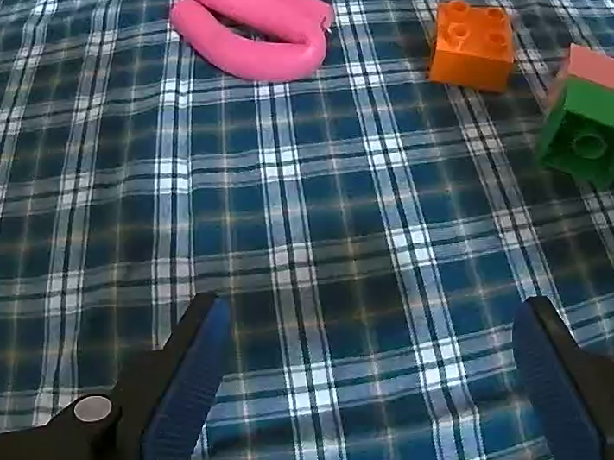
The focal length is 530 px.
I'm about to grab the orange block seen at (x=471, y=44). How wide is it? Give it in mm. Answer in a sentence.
The true width of the orange block seen at (x=471, y=44) is 32 millimeters.
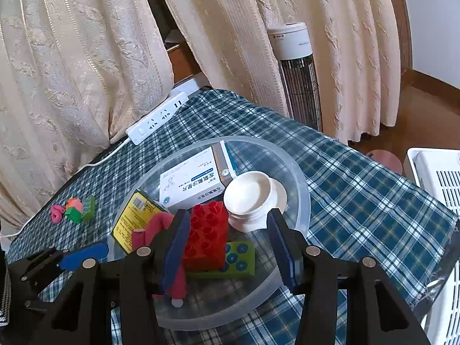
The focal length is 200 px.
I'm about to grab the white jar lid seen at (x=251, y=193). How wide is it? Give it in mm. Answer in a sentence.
The true width of the white jar lid seen at (x=251, y=193) is 59 millimeters.
